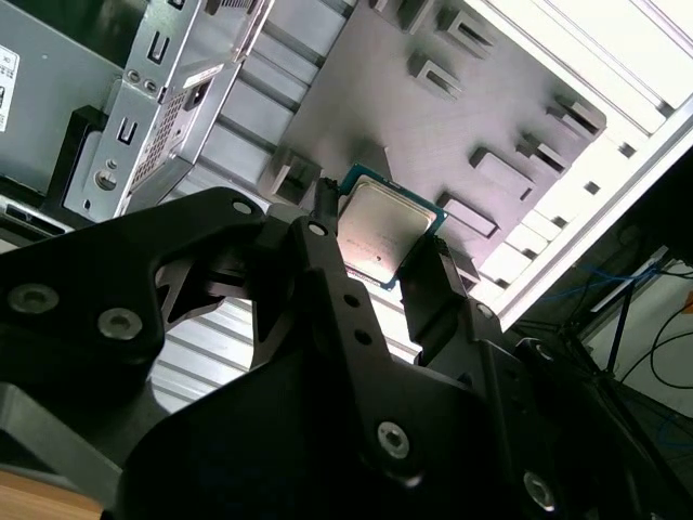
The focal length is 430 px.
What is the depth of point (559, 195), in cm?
38.3
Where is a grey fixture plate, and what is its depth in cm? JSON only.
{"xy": [366, 100], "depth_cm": 33.4}
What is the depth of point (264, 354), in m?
0.102
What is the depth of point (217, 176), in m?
0.370
